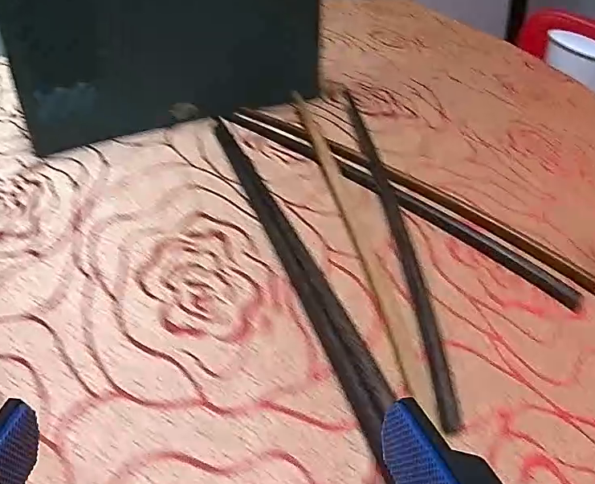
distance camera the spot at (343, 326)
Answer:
18.8cm
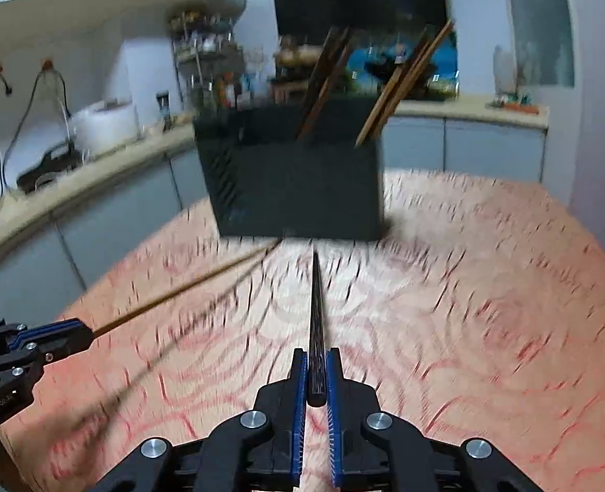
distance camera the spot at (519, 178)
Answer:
94.7cm
